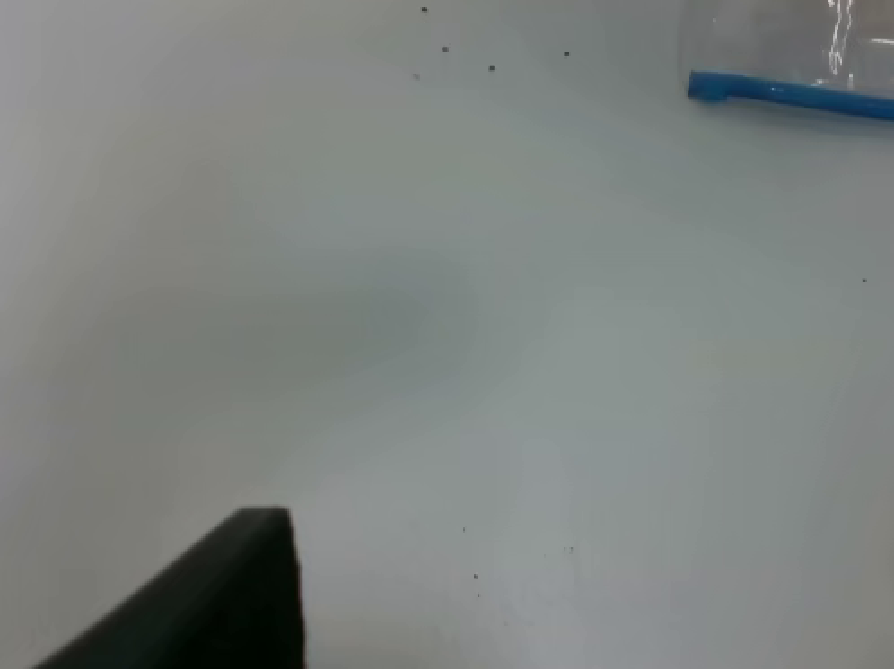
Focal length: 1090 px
- From the wrist camera, does the blue strip show up left or right of the gripper?
- Right
- depth from camera for the blue strip
Roughly is fine.
- 48 centimeters
